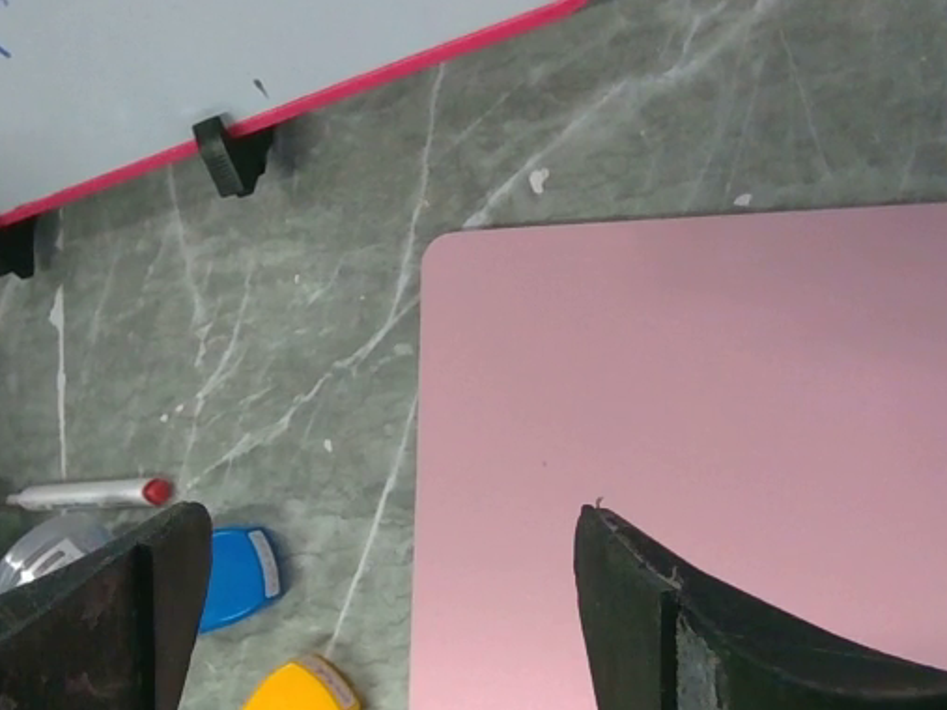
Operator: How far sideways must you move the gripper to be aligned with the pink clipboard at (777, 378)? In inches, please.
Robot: right: 5.1 in
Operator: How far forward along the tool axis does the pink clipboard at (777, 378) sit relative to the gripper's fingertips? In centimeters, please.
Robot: 11.0 cm
